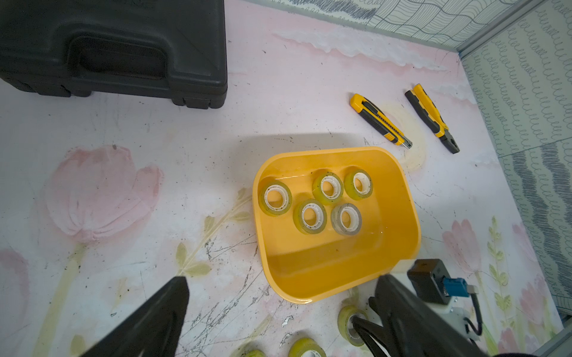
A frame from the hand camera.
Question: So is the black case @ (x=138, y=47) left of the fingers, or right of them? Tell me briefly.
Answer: I'd say left.

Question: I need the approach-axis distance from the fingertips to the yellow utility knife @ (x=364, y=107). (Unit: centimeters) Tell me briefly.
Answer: Something like 34.1 cm.

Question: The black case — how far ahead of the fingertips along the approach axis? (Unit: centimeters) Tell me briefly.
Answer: 21.2 cm.

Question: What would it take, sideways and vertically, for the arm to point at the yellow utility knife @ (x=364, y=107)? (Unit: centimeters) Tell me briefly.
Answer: Just 16.0 cm right and 2.0 cm up.

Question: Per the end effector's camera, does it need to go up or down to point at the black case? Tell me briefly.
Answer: Up, in the image.

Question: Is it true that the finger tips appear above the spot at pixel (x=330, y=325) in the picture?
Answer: Yes.

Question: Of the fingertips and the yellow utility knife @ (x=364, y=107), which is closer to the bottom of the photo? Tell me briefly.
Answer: The fingertips are nearer the bottom of the photo than the yellow utility knife @ (x=364, y=107).

